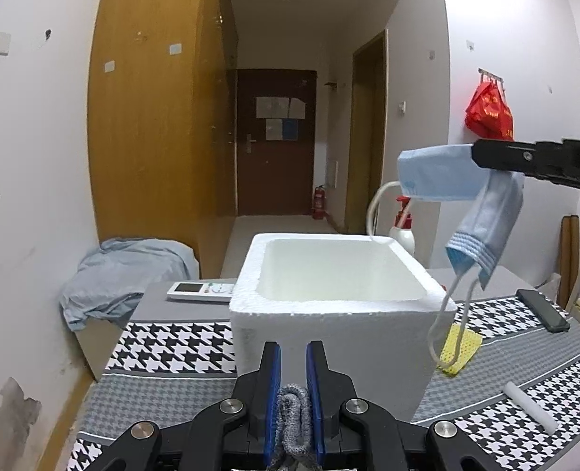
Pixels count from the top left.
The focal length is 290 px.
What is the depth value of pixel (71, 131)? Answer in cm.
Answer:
Roughly 102.9cm from the viewpoint.
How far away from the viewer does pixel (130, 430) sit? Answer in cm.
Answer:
Depth: 5.7cm.
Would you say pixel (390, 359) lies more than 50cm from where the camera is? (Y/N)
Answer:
N.
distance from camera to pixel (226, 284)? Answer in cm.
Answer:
The depth is 53.6cm.
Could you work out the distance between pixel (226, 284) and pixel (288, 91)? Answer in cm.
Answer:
That's roughly 363.8cm.
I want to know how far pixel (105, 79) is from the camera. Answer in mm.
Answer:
Maybe 1105mm.
